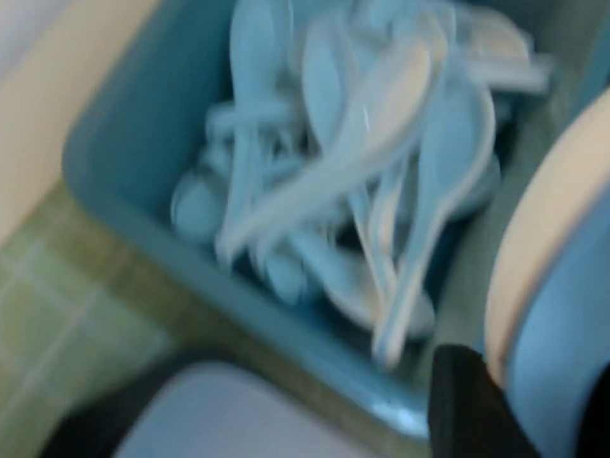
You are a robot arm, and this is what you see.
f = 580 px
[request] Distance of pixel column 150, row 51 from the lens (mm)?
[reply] The camera is 317 mm from pixel column 150, row 51.
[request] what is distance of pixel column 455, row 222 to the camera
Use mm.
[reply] 353 mm or so.
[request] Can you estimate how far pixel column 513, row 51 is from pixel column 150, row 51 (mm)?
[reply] ~220 mm
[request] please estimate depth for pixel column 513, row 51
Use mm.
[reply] Somewhere near 364 mm.
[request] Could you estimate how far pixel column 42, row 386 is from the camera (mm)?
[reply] Depth: 335 mm.
